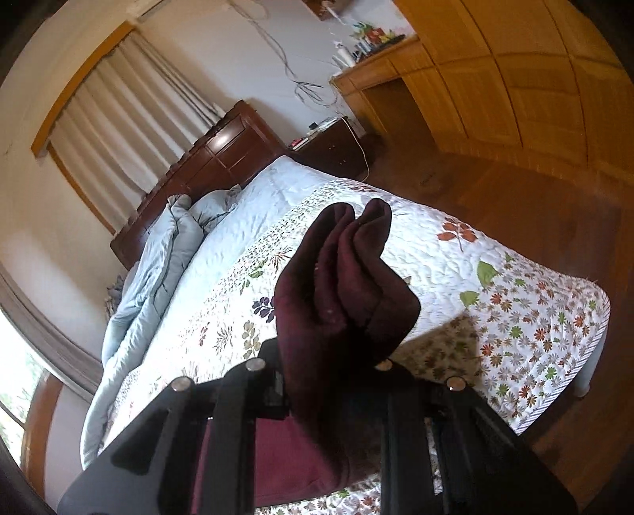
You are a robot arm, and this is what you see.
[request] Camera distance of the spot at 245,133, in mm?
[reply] 1677 millimetres
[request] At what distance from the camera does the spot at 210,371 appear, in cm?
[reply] 44.1 centimetres
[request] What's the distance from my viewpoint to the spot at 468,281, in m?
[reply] 0.230 metres
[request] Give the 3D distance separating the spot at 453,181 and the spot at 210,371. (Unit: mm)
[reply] 1400 millimetres
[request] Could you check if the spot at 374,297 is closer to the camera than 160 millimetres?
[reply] Yes
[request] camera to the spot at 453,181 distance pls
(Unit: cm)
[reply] 115.8 centimetres
